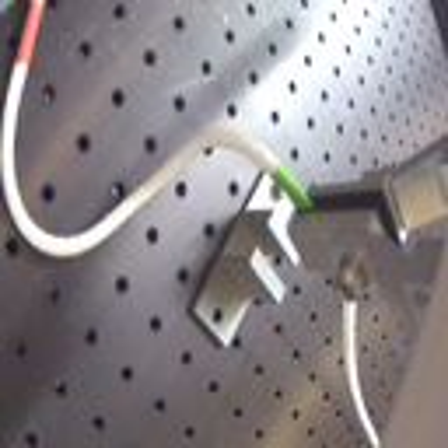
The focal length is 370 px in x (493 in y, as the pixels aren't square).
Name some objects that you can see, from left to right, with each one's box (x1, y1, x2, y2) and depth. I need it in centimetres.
white cable: [4, 63, 280, 259], 14.9 cm
silver metal bracket: [192, 175, 298, 346], 19.8 cm

